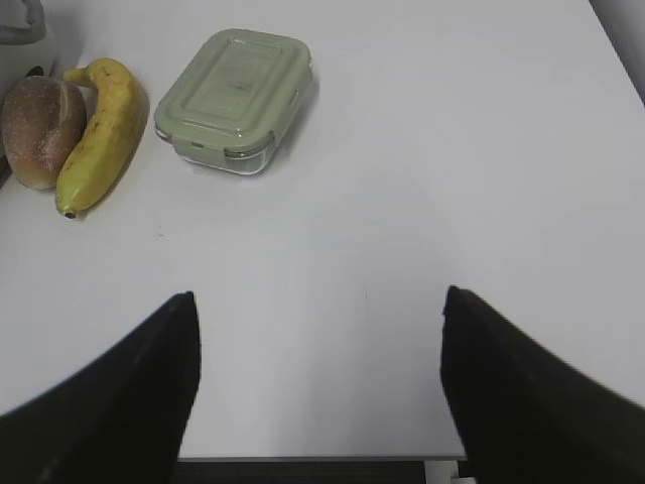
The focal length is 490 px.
Tool tip moves 40 cm along its heading. Still short of the banana near 93,166 afterwards? Answer: no
whats the distance to the bread near 43,120 from the gripper fingers
Use centimetres. Roughly is fine. Answer: 38
Gripper needs to go left or right to reach the green lunch box lid near 234,101? Answer: left
What's the distance to the green lunch box lid near 234,101 from the camera position in centimetres? Roughly is fine. Answer: 40
Which way, and how far, should the hand shift sideways to be centered on the banana near 93,166 in centimetres? Roughly is fine. Positive means right. Answer: -18
